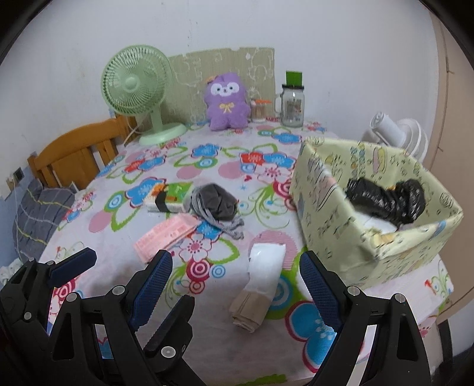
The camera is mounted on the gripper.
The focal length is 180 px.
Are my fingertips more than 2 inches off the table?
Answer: Yep.
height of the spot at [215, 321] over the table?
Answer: 0.0 inches.
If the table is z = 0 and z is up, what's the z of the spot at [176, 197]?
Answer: 1.0 inches.
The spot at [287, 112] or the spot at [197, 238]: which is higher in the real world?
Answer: The spot at [287, 112].
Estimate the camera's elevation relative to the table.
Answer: 6.8 inches.
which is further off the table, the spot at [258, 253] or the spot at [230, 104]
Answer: The spot at [230, 104].
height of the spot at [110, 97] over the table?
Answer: 7.5 inches.
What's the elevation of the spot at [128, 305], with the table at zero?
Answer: 4.1 inches.
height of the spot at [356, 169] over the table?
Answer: 2.4 inches.
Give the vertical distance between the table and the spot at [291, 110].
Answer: 2.3 inches.
